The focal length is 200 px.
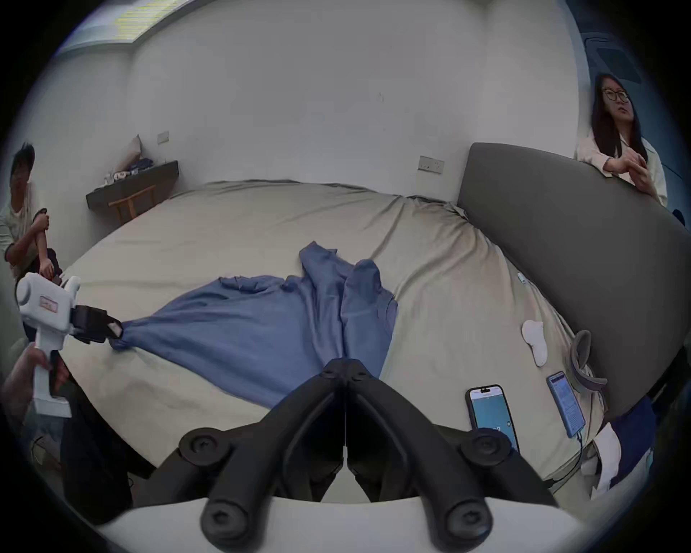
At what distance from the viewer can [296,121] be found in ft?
3.48

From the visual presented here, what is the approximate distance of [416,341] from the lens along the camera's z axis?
35.2cm

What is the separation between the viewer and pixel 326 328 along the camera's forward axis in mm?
335

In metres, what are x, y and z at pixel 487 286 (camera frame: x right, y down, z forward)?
(0.425, 0.029, 0.517)

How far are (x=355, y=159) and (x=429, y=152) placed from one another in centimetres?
50.2

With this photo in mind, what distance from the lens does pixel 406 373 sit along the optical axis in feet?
0.98

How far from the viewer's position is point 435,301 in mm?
448

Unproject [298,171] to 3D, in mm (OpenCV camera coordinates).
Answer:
(-323, -726, 1270)

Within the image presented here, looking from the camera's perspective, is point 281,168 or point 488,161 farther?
point 281,168

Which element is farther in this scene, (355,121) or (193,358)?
(355,121)

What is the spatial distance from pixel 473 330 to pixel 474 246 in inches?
19.96

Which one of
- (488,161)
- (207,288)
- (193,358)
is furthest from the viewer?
(488,161)

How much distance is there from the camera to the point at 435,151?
1.11 m

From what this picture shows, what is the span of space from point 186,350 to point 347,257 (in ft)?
1.43

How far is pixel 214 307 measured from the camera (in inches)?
13.38

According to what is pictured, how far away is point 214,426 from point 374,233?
2.243 feet

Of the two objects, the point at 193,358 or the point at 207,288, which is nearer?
the point at 193,358

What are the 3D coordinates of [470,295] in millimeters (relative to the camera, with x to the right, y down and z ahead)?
(332, 49, 479)

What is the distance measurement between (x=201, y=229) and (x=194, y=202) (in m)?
0.47

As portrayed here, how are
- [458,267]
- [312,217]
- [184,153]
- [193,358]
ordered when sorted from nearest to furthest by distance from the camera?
[193,358] < [458,267] < [312,217] < [184,153]

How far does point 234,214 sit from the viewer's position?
762 millimetres

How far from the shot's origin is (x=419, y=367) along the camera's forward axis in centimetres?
30.8

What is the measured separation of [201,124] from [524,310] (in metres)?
2.13
